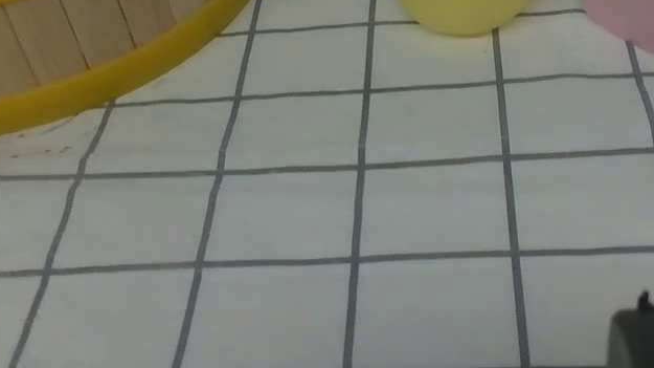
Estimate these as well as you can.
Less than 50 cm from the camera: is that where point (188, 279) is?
Yes

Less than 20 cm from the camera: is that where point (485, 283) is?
No

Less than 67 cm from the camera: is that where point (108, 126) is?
Yes

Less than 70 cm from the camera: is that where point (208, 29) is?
Yes

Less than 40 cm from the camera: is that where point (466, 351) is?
Yes

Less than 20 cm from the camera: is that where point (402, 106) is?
No

